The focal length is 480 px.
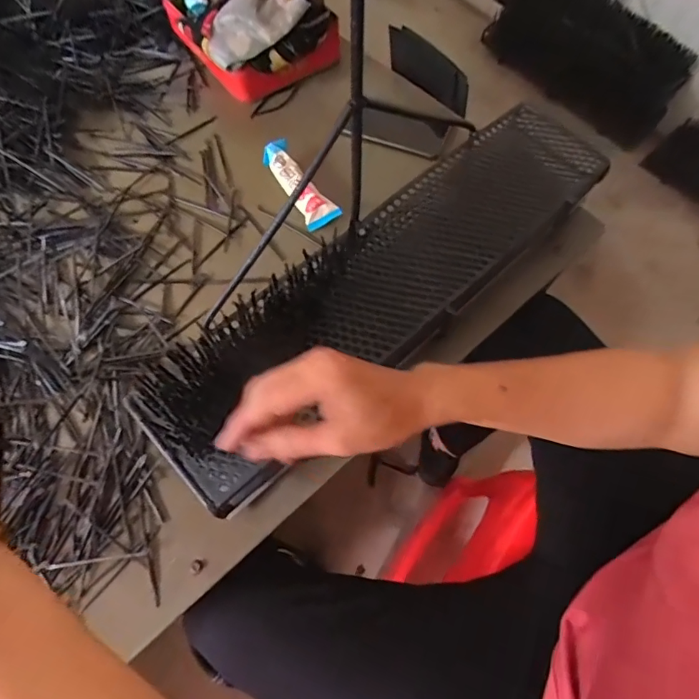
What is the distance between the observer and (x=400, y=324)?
0.497 m

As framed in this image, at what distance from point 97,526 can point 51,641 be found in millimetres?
259

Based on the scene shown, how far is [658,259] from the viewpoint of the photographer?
134.5cm

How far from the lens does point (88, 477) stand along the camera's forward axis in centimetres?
49.4

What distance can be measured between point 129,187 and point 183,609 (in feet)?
1.757

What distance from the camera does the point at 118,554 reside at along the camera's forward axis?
1.535 feet

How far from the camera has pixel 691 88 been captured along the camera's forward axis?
156.6 centimetres

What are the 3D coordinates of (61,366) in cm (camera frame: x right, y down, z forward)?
(-32.7, 1.9, 54.1)

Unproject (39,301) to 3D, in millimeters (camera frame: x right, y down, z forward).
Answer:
(-381, -59, 586)

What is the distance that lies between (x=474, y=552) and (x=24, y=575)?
582mm

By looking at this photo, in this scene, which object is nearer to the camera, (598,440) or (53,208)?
(598,440)

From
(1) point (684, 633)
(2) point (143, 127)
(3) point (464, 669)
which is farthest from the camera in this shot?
(2) point (143, 127)

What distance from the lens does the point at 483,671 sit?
1.375 ft

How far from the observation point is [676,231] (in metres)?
1.378

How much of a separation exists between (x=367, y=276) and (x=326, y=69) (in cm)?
44.4

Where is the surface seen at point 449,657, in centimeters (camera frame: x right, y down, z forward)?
(9.1, 28.2, 43.8)

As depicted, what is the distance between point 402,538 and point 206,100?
34.38 inches

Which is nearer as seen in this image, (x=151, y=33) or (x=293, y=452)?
(x=293, y=452)

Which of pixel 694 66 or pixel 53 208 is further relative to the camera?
pixel 694 66

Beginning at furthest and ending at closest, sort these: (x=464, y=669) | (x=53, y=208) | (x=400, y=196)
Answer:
(x=53, y=208) → (x=400, y=196) → (x=464, y=669)

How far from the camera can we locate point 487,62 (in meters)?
1.672

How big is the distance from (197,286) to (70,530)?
29.8cm

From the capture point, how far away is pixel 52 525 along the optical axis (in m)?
0.479
